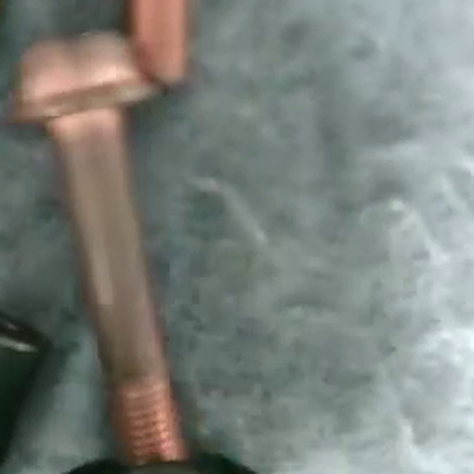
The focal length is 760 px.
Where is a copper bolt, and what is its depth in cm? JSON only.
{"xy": [78, 83], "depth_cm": 9.4}
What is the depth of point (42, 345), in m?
0.10
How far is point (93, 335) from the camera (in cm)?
10.6
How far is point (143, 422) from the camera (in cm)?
10.7
